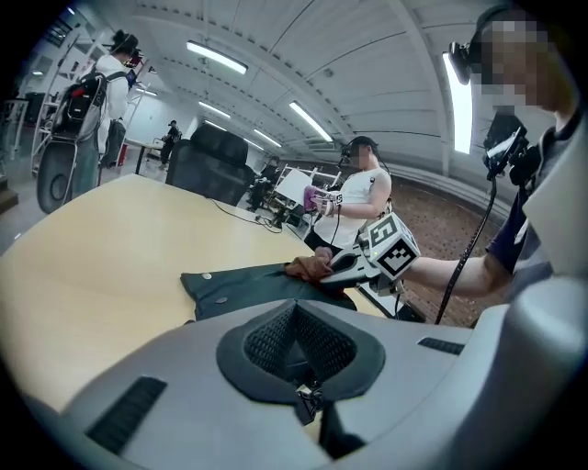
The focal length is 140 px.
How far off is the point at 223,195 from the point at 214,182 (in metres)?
0.10

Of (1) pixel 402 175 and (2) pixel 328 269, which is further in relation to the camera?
(1) pixel 402 175

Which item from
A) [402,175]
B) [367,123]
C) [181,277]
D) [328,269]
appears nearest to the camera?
[181,277]

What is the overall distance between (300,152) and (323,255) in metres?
5.03

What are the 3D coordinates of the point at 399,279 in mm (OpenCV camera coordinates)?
(214, 93, 238)

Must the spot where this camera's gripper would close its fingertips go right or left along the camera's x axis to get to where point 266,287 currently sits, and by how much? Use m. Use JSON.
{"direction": "left", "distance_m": 0.068}

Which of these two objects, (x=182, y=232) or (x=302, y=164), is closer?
(x=182, y=232)

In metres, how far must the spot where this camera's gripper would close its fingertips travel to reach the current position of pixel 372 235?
0.19

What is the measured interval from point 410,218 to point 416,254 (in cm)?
290.1

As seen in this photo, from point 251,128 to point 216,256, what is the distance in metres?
5.67

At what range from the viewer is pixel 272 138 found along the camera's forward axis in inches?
174.96

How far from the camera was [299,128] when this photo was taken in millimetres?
3390

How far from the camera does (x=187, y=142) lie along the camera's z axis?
568 millimetres

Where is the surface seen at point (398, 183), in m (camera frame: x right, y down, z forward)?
(2.225, -1.103, 2.489)

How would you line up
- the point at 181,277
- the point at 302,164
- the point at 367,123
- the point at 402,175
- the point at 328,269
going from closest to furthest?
the point at 181,277 < the point at 328,269 < the point at 367,123 < the point at 402,175 < the point at 302,164

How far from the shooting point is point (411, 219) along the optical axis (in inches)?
86.74

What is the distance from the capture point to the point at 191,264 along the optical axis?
24.7 cm

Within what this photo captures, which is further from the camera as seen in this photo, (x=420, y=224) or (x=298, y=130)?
(x=298, y=130)

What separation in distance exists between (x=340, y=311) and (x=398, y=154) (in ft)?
11.56

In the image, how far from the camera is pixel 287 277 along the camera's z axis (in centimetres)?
35.2

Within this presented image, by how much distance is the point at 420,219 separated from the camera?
2.08m

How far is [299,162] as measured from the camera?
453.2 cm

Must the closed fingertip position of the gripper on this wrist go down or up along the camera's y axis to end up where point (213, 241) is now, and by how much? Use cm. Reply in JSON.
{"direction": "up", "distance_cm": 3.1}

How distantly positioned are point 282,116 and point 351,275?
441.6 cm

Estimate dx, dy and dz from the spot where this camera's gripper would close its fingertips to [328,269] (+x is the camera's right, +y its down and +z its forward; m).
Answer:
(0.063, 0.022, 0.175)

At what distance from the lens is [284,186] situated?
0.78 meters

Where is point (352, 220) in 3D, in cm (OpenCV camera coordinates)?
(36.0, -8.4, 83.0)
